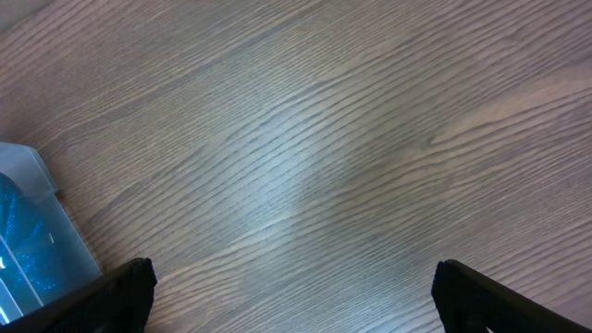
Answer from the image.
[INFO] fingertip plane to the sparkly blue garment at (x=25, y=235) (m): 0.183
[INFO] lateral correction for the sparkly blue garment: left
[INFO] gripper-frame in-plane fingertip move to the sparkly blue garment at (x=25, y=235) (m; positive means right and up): (-0.287, -0.128)
